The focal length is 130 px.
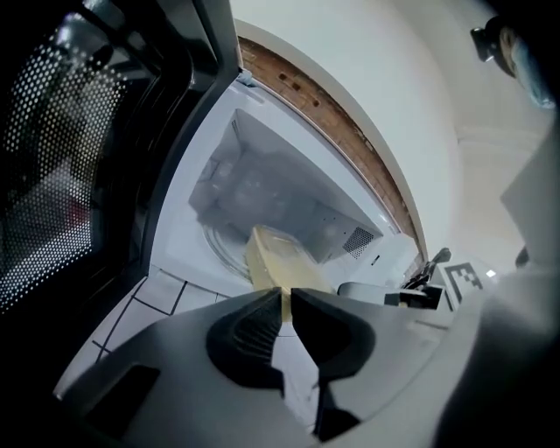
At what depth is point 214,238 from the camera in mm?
209

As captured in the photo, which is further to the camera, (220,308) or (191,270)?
(191,270)

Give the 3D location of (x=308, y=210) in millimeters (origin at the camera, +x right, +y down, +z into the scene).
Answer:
(91, -45, 445)

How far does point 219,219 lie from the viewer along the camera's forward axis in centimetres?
28.6

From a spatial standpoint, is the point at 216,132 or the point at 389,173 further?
the point at 389,173

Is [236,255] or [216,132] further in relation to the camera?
[236,255]

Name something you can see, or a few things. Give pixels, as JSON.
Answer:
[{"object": "container", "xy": [273, 260]}, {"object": "glass turntable", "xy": [222, 248]}]

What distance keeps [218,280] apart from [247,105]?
20.3cm

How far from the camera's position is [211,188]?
0.986ft

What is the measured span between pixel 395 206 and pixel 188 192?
1.182m

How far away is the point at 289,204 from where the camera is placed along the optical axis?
0.428 m

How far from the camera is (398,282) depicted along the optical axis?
0.642 ft

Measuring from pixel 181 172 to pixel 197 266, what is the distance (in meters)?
0.113

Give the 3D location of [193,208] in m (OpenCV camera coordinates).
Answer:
(-0.156, -0.026, 0.209)

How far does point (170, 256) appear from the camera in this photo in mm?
130

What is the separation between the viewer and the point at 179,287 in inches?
5.73

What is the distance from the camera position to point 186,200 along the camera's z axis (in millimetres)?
123

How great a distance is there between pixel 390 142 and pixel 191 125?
79.2cm
